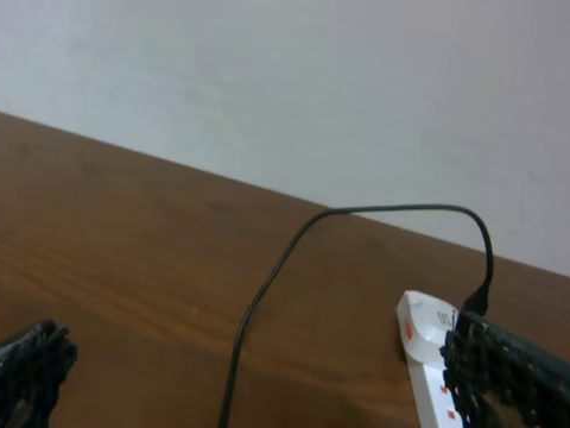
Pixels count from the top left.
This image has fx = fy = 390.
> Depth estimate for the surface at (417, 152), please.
58.0 cm
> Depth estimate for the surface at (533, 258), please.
63.1 cm
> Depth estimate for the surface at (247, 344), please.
33.3 cm
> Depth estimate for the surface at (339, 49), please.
53.1 cm
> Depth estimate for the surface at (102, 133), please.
62.8 cm
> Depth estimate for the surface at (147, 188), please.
53.9 cm
